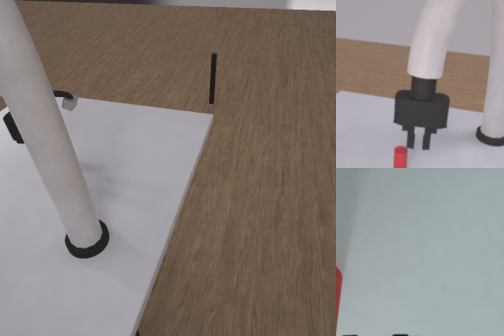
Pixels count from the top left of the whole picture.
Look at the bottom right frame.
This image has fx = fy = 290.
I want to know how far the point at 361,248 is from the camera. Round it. 8 in
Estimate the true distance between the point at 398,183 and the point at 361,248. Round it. 2 in
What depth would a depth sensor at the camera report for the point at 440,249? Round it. 9 in
